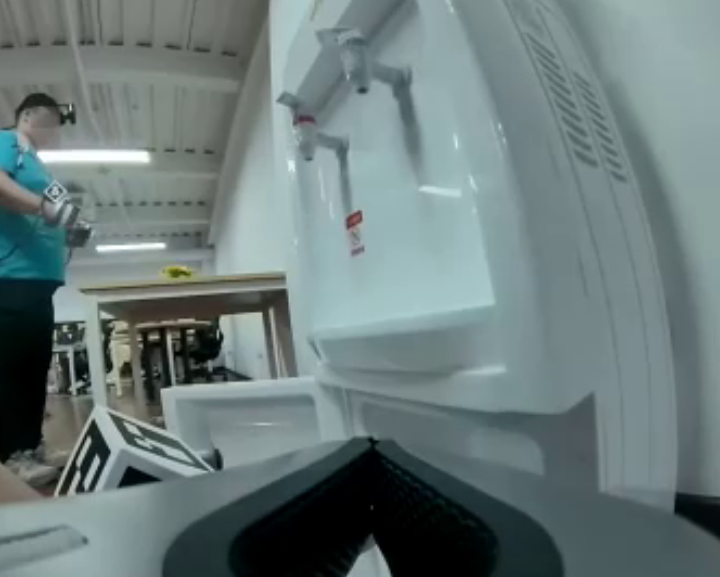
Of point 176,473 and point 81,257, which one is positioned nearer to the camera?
point 176,473

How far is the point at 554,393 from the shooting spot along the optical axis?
14.0 cm

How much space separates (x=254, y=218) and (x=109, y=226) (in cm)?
318.2

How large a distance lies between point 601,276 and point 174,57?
340.1 centimetres

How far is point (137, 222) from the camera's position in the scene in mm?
4311

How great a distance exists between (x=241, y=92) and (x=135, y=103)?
1322 mm

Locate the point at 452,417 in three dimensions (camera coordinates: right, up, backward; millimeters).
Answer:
(76, -108, -256)

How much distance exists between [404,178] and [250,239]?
2.797 metres

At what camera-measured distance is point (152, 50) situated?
7.236ft

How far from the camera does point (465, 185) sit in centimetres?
20.3

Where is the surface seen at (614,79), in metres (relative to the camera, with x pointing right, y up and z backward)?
(0.418, 0.348, -0.398)

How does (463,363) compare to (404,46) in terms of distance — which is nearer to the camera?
(463,363)

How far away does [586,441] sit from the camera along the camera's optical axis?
0.157 m

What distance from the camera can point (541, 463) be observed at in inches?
7.15

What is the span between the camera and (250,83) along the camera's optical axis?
243.9cm

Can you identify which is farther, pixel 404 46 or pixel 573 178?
pixel 404 46

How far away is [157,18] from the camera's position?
1936 millimetres
